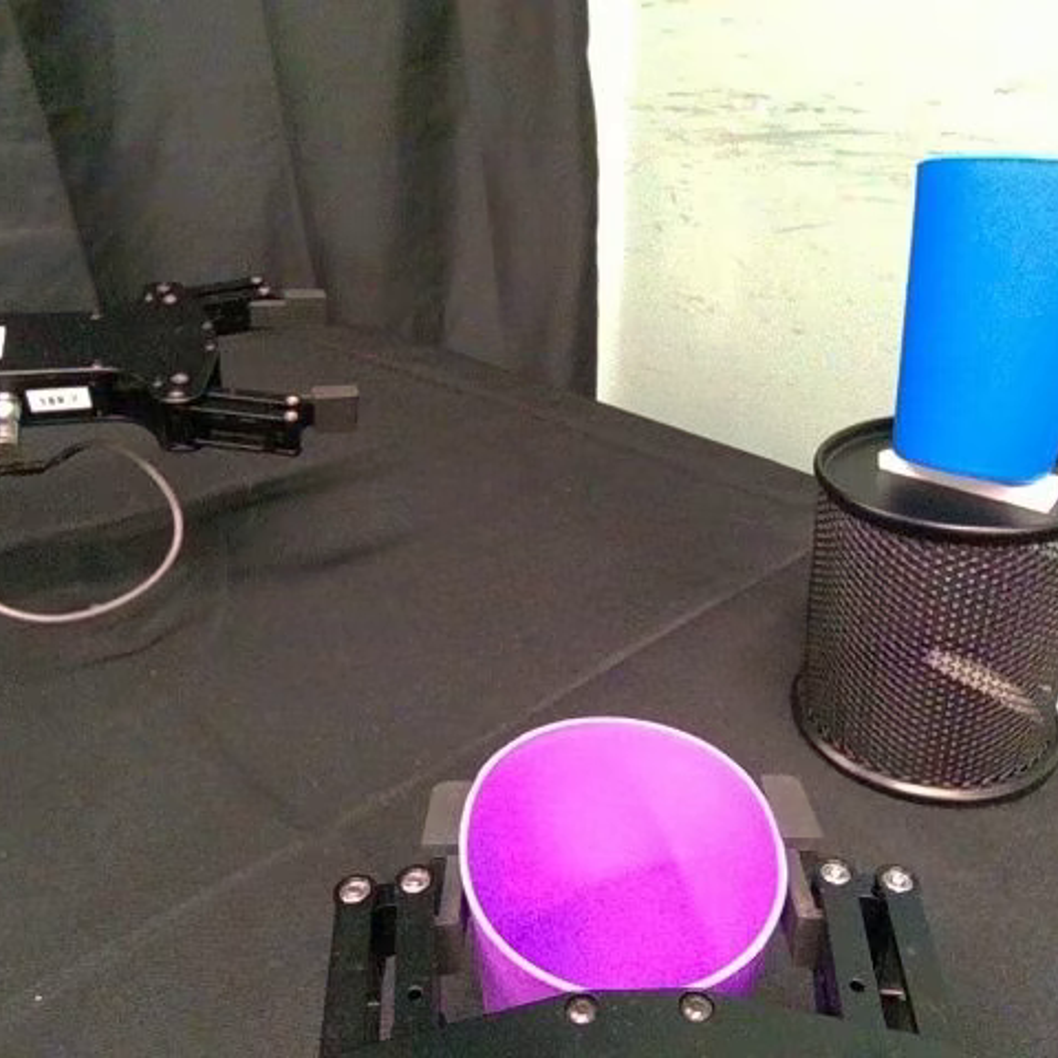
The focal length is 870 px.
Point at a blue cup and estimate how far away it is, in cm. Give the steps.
Position in the image: (1021, 309)
Opposite edges: (1009, 501), (1047, 157)
Size in the image = √((1047 − 1009)² + (501 − 157)²) = 346 px
Actual size ≈ 9.1 cm
Distance = focal length × actual size / size in the image = 870 × 9.1 / 346 = 22.9 cm
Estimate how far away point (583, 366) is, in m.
0.989
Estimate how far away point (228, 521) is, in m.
0.473
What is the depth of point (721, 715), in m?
0.316
